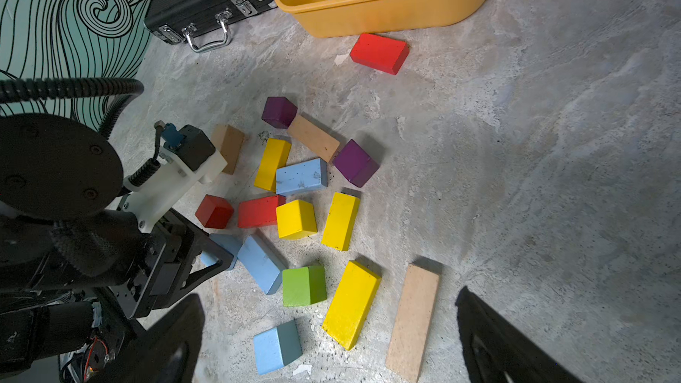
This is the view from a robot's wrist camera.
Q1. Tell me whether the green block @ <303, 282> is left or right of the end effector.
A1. left

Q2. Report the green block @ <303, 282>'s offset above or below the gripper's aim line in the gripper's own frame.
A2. Down 4.3 inches

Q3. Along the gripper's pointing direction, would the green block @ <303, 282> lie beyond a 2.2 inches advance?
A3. Yep

